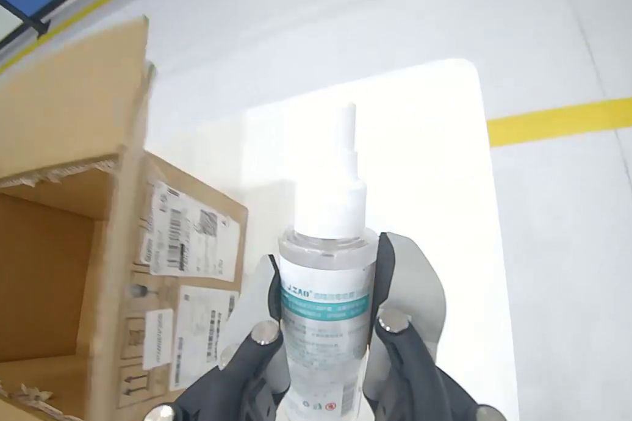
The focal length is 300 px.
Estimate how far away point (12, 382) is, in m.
0.31
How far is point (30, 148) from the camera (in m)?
0.29
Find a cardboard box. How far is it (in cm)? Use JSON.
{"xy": [85, 240], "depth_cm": 49.2}
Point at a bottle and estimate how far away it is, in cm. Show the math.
Pixel: (329, 249)
Opposite edges: (280, 271), (374, 269)
Span in the image = √((374 - 280)² + (271 - 269)²) = 94 px
True span ≈ 3.2 cm
Depth = focal length · true span / span in the image = 300 · 3.2 / 94 = 10.2 cm
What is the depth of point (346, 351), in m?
0.11
